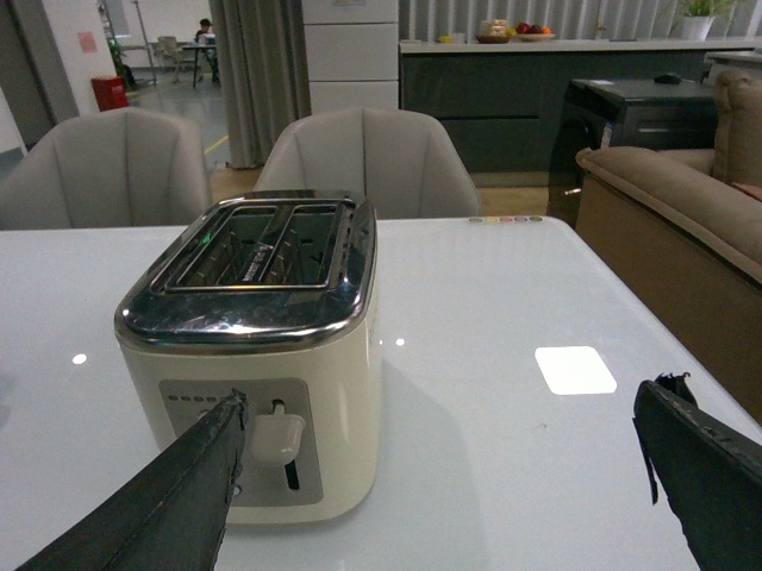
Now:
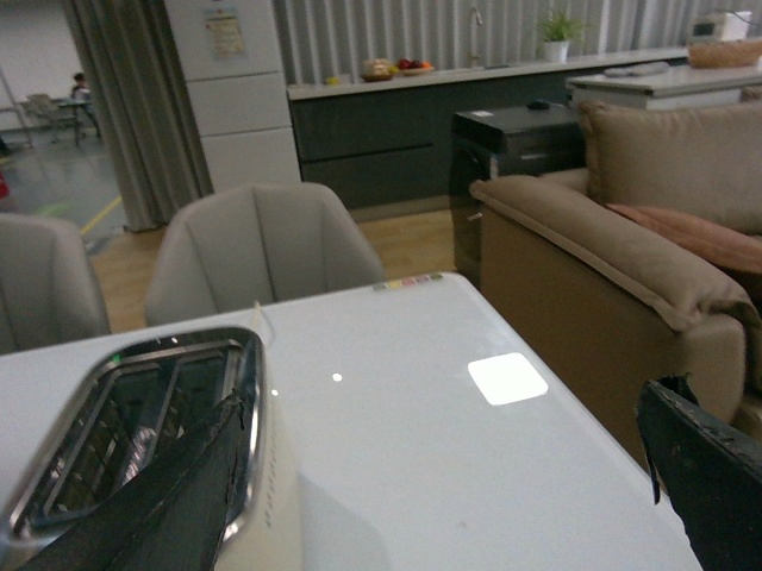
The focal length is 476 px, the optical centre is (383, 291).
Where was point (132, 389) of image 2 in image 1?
[249, 227]
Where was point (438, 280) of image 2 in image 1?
[538, 221]
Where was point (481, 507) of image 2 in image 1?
[563, 415]
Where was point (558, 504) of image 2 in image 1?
hidden
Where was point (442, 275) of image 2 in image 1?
[542, 218]
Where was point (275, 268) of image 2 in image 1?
[372, 194]
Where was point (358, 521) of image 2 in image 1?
[436, 405]
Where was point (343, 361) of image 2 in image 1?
[433, 274]
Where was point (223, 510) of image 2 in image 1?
on the gripper
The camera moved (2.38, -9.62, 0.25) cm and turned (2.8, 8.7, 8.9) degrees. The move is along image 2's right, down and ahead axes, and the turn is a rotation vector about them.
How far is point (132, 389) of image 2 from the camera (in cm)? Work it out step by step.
Match in image 1: (249, 227)
Lens distortion: small
Without the rotation = (249, 227) rotated by (-2.8, -8.7, -8.9) degrees = (161, 276)
Parallax in y = 276 - 389 = -113 px
Pixels from centre = 276 - 291 = -15 px
Depth = (focal length · move down - pixels from centre · move ahead) / parallax = (476 · (-9.62) - (-15) · 0.25) / (-113) = (-4579.12 - (-3.75)) / (-113) = -4575.37 / (-113) = 40.5 cm
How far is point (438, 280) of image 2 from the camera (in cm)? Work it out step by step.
Match in image 1: (538, 221)
Lens distortion: small
Without the rotation = (538, 221) rotated by (-2.8, -8.7, -8.9) degrees = (451, 230)
Parallax in y = 230 - 280 = -50 px
Pixels from centre = 230 - 291 = -61 px
Depth = (focal length · move down - pixels from centre · move ahead) / parallax = (476 · (-9.62) - (-61) · 0.25) / (-50) = (-4579.12 - (-15.25)) / (-50) = -4563.87 / (-50) = 91.3 cm
